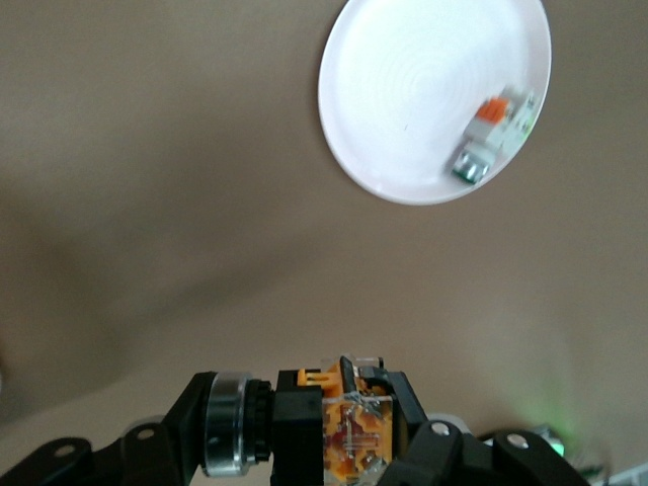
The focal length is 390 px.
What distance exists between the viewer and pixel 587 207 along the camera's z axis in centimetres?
39.1

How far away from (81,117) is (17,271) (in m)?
0.154

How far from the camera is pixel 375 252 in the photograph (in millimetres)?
380

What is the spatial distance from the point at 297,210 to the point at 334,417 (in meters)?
0.238

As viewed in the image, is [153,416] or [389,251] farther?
[153,416]

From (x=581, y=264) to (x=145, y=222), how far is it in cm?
44.3

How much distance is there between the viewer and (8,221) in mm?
320

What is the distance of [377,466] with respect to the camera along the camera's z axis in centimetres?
13.2

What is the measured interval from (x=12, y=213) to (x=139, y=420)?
9.93 inches

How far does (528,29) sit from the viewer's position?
0.302 m

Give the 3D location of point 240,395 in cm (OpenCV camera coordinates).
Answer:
(-3.0, 5.2, 13.5)

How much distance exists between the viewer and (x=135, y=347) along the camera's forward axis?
15.40 inches

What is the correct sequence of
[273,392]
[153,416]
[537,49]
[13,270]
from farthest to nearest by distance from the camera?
[153,416] > [13,270] > [537,49] > [273,392]

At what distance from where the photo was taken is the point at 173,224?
13.38 inches

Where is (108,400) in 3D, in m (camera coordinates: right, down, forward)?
(-0.232, 0.167, 0.415)

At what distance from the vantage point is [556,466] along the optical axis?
9.3 cm

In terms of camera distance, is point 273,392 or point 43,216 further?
point 43,216

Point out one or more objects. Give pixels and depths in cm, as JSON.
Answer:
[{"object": "orange switch", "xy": [339, 429], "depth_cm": 13.1}]
